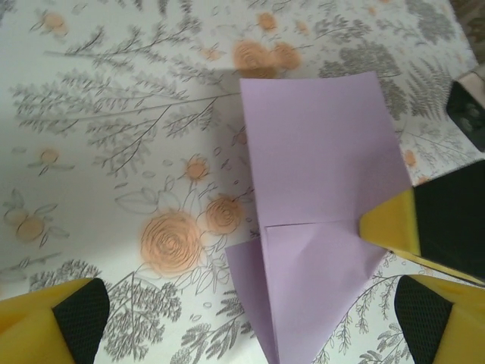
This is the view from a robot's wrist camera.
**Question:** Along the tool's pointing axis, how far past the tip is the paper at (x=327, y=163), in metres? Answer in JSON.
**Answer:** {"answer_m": 0.110}

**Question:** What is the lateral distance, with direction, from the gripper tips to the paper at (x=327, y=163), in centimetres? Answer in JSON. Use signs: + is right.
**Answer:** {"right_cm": 5.2}

